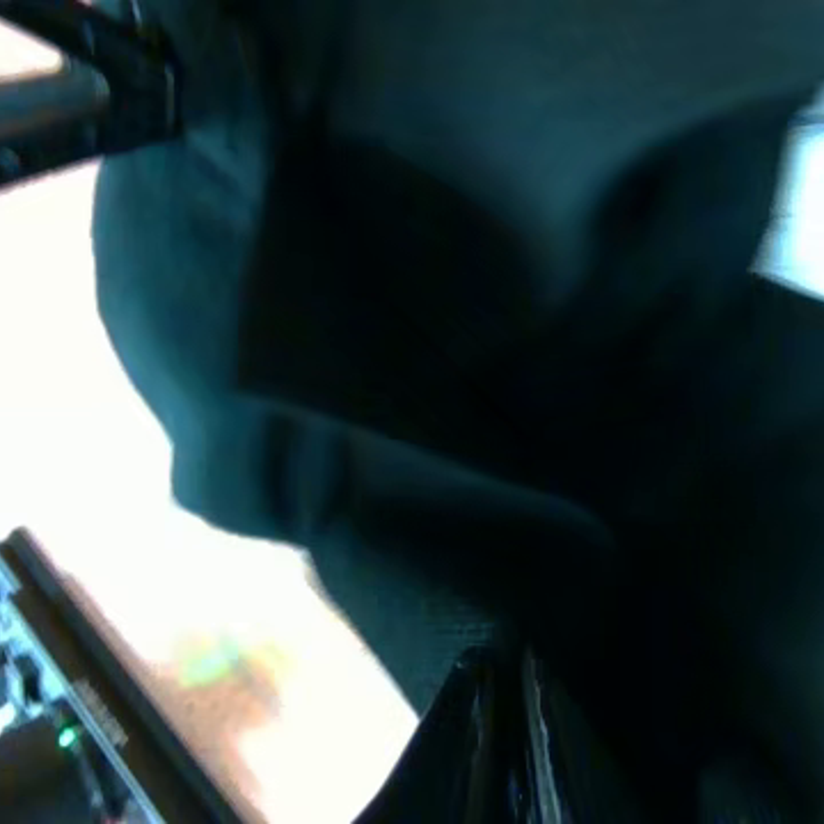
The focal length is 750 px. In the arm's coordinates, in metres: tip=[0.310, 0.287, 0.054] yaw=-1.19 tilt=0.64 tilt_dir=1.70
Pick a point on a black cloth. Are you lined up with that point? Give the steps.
Black cloth: pixel (797, 506)
Where the gripper would land, going straight down: (701, 529)
Error right in the picture: about 0.016 m
Error up in the picture: about 0.009 m
Picture right, in the arm's axes = (cos(yaw), sin(yaw)) = (cos(-1.19), sin(-1.19)) = (0.372, -0.928)
Picture up, in the arm's axes = (-sin(yaw), cos(yaw)) = (0.928, 0.372)
Move = error right * picture right + error up * picture up = 0.016 * (0.372, -0.928) + 0.009 * (0.928, 0.372) = (0.014, -0.012) m
New position = tip + move = (0.310, 0.287) + (0.014, -0.012) = (0.324, 0.275) m
Length of the move = sqrt(0.014^2 + (-0.012)^2) = 0.018 m
Lined up (within 0.02 m)? 0.018 < 0.02, so yes
